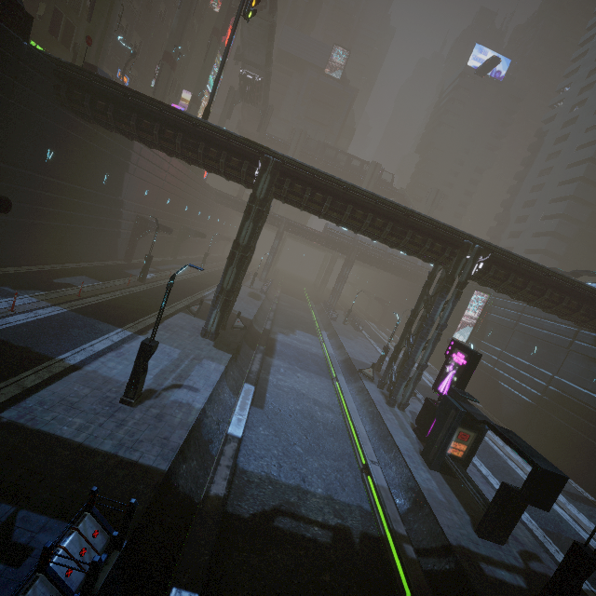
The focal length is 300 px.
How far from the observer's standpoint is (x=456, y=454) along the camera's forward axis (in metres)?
14.7

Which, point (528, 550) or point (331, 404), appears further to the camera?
point (331, 404)

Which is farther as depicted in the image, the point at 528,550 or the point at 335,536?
the point at 528,550

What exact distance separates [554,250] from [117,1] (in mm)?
62844

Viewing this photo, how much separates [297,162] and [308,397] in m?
14.5

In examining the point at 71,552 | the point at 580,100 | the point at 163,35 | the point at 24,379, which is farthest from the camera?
the point at 580,100

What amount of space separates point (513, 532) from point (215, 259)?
185 feet

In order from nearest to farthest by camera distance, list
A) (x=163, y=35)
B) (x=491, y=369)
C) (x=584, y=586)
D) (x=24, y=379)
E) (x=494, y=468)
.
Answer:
(x=24, y=379)
(x=584, y=586)
(x=494, y=468)
(x=491, y=369)
(x=163, y=35)

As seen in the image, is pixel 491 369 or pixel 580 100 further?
pixel 580 100

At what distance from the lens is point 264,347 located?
23.1m

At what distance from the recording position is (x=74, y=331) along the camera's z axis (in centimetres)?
1427

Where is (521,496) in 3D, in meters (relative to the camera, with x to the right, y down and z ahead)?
(7.82, 6.94, 10.41)

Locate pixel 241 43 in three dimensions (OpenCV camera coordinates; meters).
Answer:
(-8.56, -38.67, 45.25)

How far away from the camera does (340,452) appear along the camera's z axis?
15133 mm

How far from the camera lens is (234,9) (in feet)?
133

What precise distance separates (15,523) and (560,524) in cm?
2130

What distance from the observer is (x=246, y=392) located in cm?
1570

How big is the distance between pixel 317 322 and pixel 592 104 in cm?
5878

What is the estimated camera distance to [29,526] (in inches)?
248

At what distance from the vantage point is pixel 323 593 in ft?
27.4

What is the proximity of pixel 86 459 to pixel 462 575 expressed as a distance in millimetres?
12090

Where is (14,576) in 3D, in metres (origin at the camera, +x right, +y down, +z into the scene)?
(-5.23, 5.14, 5.50)

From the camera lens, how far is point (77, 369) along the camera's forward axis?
38.5 feet
